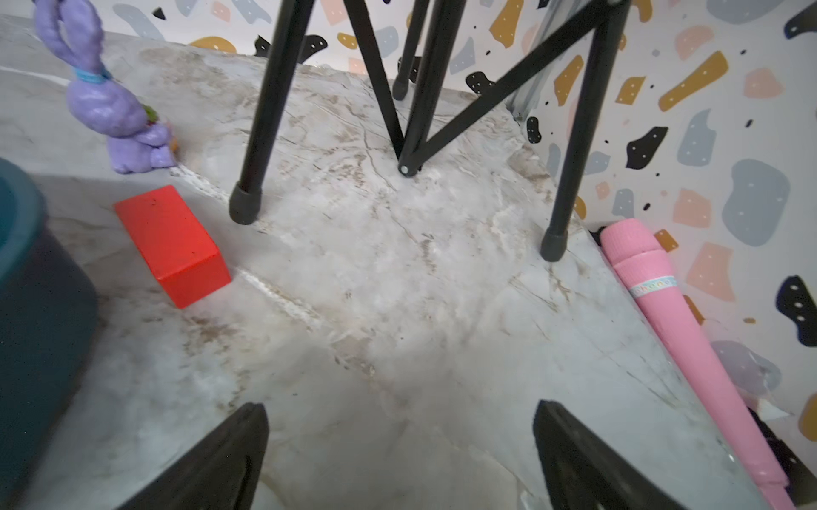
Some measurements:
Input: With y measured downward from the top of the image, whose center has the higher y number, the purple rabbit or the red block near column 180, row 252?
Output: the red block
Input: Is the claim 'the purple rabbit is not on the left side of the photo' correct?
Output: no
